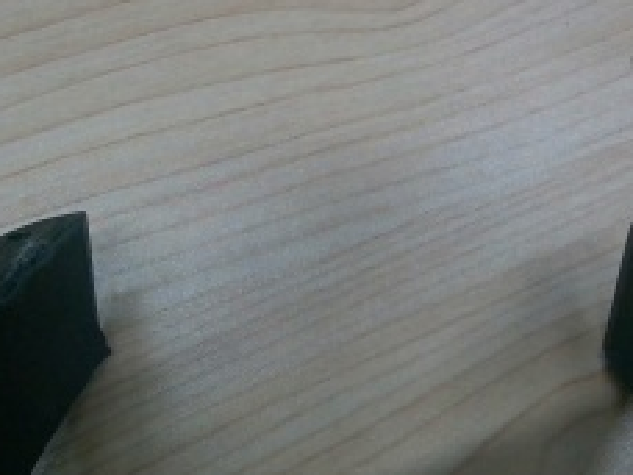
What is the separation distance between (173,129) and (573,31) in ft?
0.291

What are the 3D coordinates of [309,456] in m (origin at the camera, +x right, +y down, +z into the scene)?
(-0.001, 0.034, 0.093)

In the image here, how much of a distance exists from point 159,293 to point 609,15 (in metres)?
0.114

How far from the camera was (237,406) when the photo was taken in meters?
0.096

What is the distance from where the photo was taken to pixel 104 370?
9.8 centimetres

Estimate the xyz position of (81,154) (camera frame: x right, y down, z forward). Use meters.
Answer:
(-0.046, -0.016, 0.115)

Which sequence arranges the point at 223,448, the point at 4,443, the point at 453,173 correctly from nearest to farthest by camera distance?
1. the point at 4,443
2. the point at 223,448
3. the point at 453,173

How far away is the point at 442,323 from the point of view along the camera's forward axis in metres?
0.103

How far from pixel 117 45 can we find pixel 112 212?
40 mm

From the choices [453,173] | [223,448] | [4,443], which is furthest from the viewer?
[453,173]

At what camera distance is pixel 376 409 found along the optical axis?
0.097 m

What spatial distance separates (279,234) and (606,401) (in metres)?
0.061

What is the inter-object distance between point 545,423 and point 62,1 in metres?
0.129

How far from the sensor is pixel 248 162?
0.116 meters

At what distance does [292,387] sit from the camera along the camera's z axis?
0.098m

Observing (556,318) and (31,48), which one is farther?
(31,48)

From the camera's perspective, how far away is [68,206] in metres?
0.110

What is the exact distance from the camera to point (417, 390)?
0.322ft

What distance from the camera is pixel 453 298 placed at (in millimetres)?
105

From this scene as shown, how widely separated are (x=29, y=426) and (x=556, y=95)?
4.40 inches

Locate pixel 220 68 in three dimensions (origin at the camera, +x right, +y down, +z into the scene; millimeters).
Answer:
(-20, -35, 125)

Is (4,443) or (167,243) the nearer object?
(4,443)
